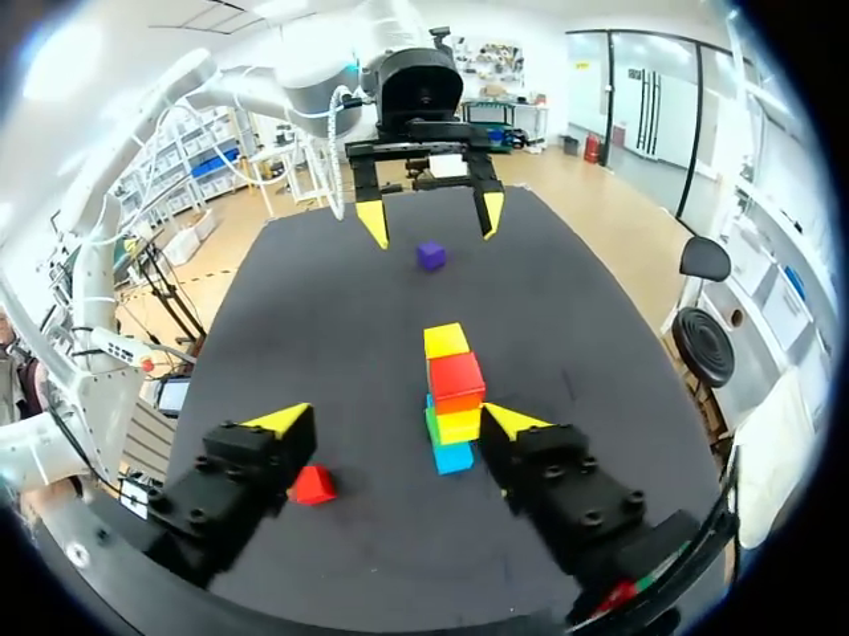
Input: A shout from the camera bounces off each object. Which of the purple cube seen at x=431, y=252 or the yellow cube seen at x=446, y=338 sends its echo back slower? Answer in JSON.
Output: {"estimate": "the purple cube"}
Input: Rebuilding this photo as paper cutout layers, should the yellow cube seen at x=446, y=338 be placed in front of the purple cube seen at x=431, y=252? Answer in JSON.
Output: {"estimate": "yes"}
